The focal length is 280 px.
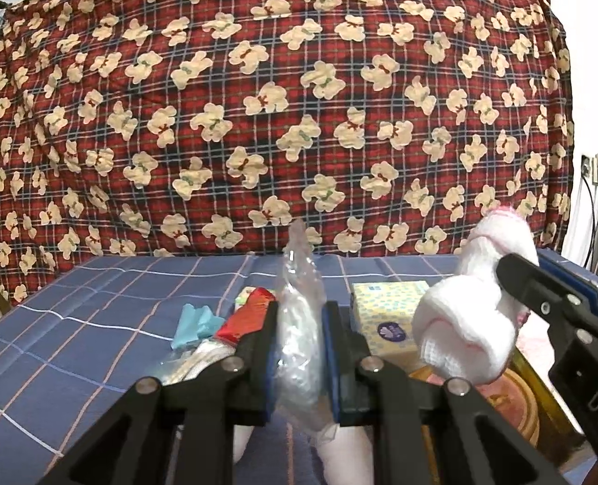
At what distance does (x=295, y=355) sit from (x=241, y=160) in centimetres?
43.3

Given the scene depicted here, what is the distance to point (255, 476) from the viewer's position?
5.31 inches

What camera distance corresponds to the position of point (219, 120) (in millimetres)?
438

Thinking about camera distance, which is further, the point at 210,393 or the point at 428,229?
the point at 428,229

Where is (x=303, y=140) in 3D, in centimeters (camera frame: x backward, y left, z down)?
(-46.5, -0.8, -17.6)

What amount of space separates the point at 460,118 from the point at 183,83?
1.777ft

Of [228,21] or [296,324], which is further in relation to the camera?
[228,21]

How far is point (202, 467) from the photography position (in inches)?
1.65

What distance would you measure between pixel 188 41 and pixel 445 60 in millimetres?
511

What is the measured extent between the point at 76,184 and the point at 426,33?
79.9 cm

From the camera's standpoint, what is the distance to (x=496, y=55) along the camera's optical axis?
429 mm

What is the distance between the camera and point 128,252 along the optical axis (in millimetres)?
541

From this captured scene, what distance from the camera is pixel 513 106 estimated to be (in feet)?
1.511

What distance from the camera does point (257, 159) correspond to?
0.470 meters

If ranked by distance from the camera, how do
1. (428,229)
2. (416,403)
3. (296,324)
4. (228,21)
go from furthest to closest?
(428,229)
(228,21)
(296,324)
(416,403)

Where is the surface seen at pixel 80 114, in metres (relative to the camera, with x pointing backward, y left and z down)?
(-0.411, 0.458, -0.264)

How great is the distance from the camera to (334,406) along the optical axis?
0.069 m
